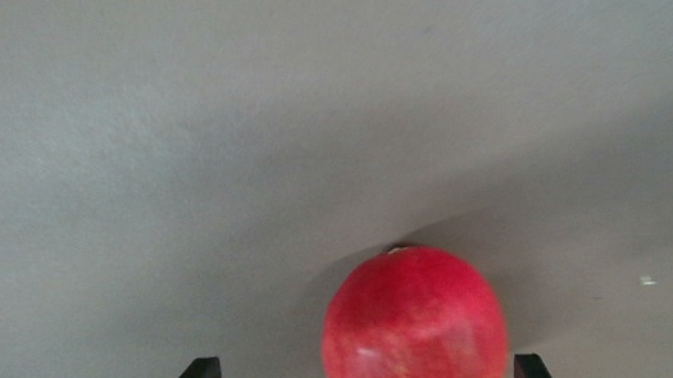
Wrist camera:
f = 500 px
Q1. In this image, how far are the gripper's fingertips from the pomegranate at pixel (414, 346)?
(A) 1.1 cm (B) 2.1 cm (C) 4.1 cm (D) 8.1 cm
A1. (B) 2.1 cm

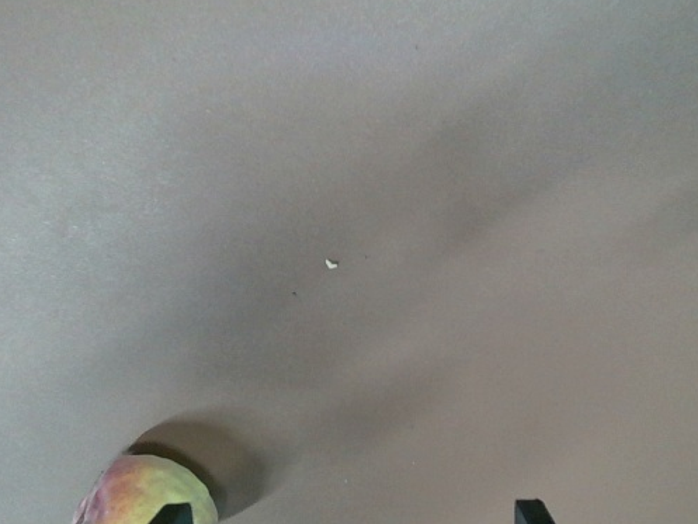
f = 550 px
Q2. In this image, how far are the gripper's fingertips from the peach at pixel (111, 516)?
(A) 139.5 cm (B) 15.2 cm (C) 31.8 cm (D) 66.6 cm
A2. (B) 15.2 cm

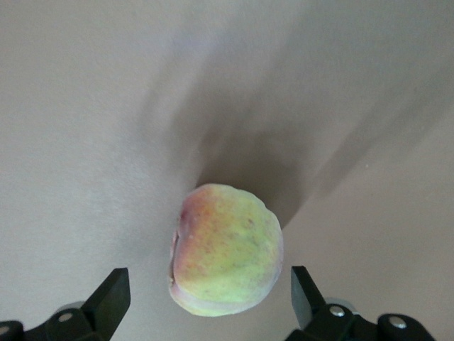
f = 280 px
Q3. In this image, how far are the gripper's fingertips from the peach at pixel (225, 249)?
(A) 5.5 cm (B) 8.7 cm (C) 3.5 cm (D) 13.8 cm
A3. (C) 3.5 cm

